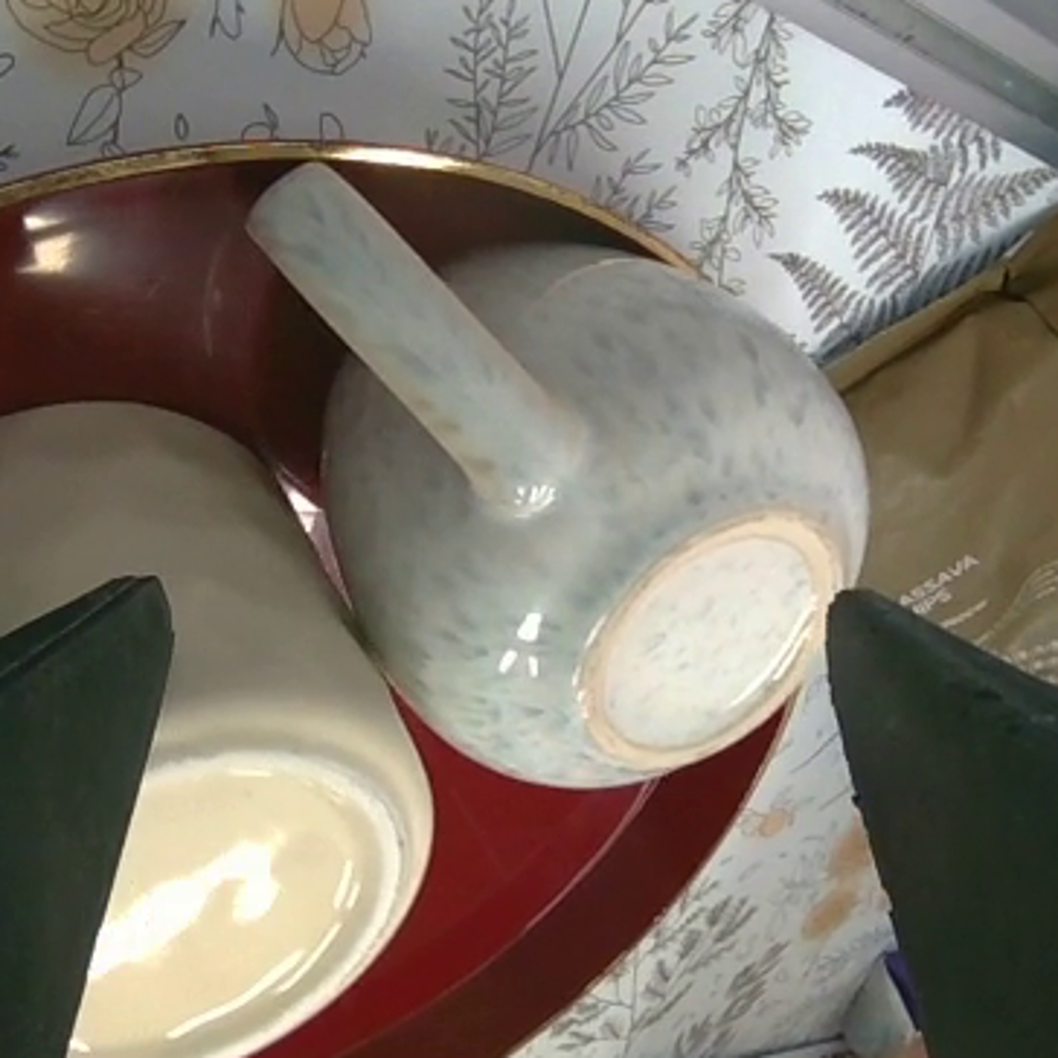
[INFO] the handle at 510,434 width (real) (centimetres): 1.6
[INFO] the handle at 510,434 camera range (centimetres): 16.2
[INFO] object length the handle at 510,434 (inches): 2.3
